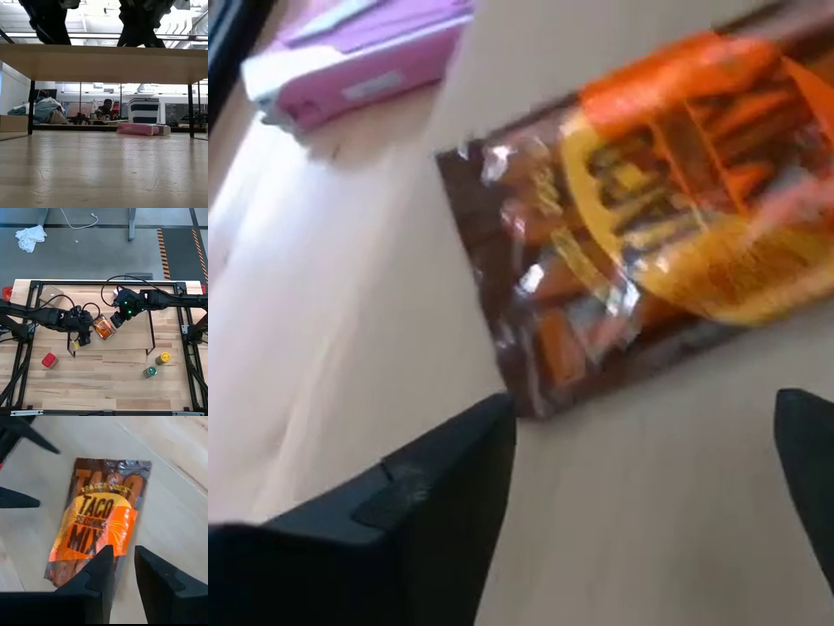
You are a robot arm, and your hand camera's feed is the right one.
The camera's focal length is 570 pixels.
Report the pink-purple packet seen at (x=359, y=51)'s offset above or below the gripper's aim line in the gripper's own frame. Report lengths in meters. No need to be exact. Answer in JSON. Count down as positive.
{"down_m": -0.09}

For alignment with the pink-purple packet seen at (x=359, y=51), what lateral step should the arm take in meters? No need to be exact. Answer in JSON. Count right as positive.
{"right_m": -0.15}

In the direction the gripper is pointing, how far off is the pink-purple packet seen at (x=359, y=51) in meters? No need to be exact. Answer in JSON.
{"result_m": 0.26}

